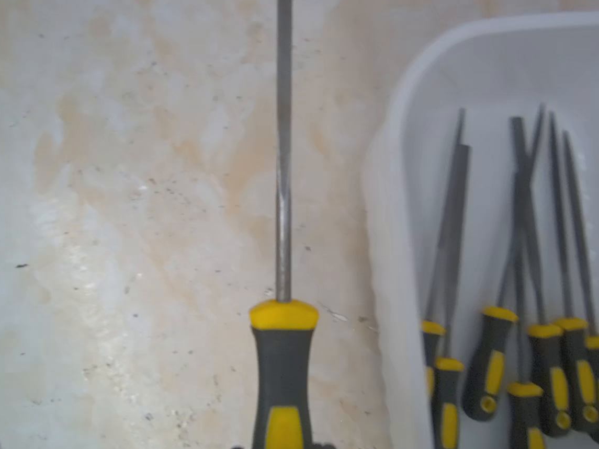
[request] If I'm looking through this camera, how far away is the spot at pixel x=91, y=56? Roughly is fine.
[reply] It's about 184 mm away.
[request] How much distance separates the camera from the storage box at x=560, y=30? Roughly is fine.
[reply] It's roughly 149 mm from the lens.
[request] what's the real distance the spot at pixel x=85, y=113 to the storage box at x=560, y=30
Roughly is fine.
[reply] Somewhere around 218 mm.
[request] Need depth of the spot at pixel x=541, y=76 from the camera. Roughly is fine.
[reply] 186 mm.
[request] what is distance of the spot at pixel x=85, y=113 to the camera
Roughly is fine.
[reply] The camera is 182 mm from the spot at pixel x=85, y=113.
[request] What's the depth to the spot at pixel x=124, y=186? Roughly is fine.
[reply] About 183 mm from the camera.
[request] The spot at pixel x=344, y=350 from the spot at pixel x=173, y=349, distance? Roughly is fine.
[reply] Estimated: 94 mm.
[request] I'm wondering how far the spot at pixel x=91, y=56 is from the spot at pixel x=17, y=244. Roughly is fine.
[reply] They're about 98 mm apart.
